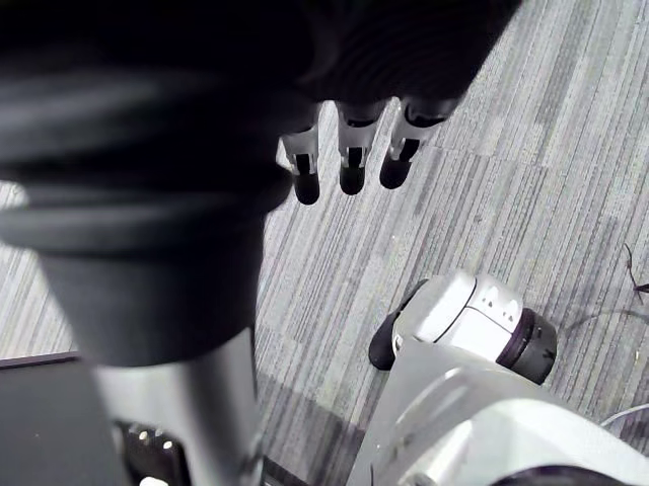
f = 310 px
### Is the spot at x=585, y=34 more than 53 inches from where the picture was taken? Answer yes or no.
no

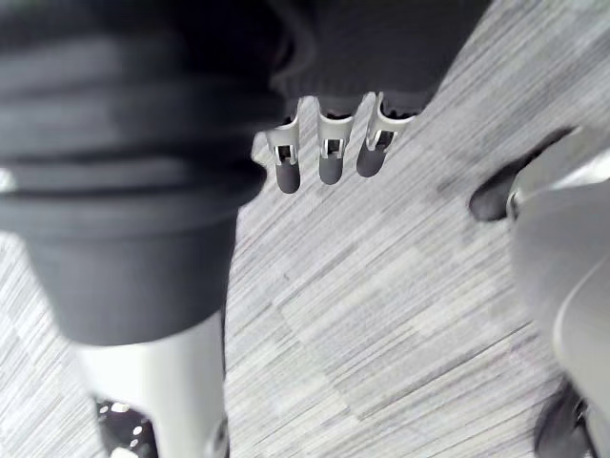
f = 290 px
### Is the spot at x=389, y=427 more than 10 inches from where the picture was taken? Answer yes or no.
yes

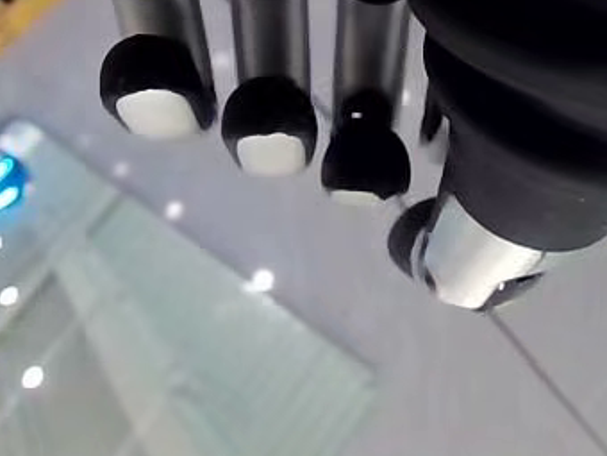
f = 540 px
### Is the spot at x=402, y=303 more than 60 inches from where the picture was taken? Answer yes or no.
no

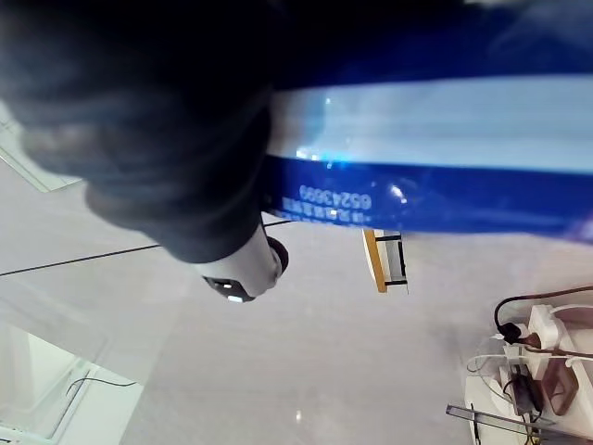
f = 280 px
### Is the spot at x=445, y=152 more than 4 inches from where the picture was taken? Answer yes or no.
no

